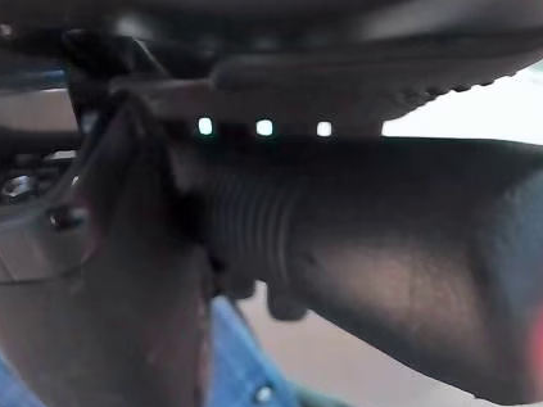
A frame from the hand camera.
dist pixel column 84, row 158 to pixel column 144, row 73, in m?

0.016 m

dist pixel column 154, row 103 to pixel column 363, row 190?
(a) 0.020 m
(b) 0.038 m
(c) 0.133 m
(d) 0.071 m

(b)

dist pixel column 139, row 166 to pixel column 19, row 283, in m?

0.027 m

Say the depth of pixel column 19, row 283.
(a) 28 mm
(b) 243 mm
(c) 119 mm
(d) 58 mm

(d)

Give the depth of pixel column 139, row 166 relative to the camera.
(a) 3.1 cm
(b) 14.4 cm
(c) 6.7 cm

(c)

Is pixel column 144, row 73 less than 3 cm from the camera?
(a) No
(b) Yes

(a)

